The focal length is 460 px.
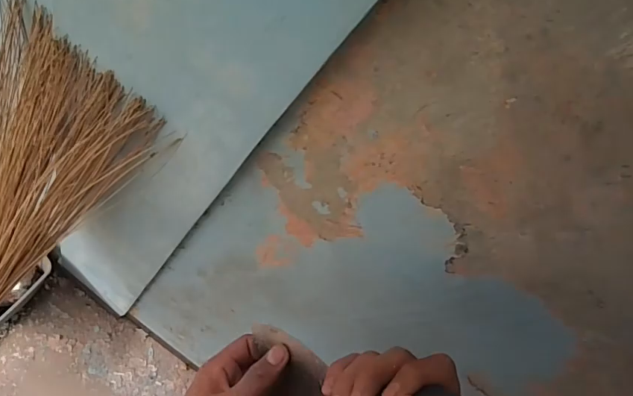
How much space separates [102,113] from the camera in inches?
17.00

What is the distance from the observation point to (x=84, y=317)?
4.070 ft

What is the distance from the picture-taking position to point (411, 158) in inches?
13.56

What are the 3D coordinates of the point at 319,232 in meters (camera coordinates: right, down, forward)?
(0.003, 0.036, 0.478)

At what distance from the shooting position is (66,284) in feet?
4.099

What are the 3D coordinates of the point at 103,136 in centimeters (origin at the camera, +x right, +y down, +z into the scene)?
(-21.9, -7.1, 44.5)

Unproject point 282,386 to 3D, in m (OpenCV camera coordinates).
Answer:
(-0.025, 0.156, 0.360)

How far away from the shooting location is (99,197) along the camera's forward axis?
509mm

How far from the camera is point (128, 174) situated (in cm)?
47.9

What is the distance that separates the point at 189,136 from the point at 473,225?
0.871 ft

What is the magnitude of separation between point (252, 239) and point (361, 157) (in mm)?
236

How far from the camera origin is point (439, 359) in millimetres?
257

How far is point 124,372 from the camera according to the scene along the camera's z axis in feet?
4.069

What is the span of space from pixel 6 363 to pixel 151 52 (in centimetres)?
120.4

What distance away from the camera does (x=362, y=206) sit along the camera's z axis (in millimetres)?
416
